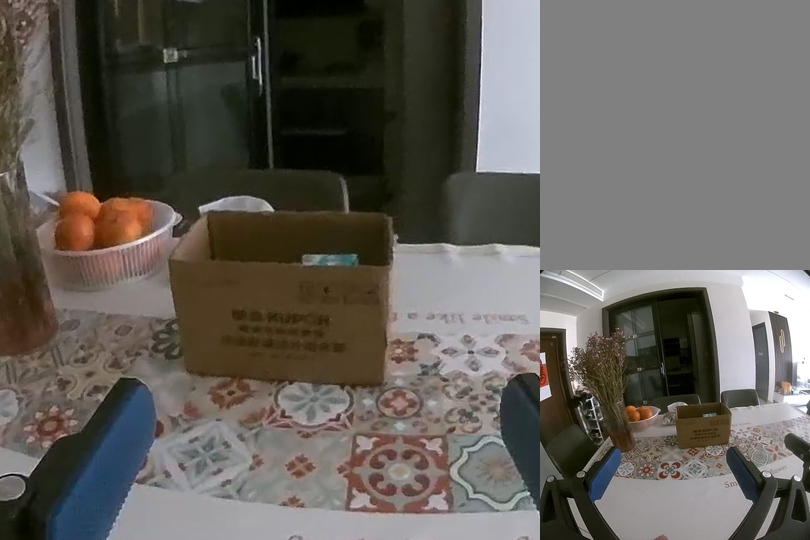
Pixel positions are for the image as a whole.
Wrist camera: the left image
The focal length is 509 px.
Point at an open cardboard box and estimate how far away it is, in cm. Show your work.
Pixel: (285, 311)
Opposite edges: (172, 289), (390, 301)
Size in pixels = sqrt((390 - 172)^2 + (301 - 289)^2) = 218 px
Physical size ≈ 23.2 cm
Depth = focal length * physical size / size in pixels = 509 * 23.2 / 218 = 54.2 cm
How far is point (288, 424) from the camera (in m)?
0.500
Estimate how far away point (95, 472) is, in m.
0.083
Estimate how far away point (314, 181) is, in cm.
95.9
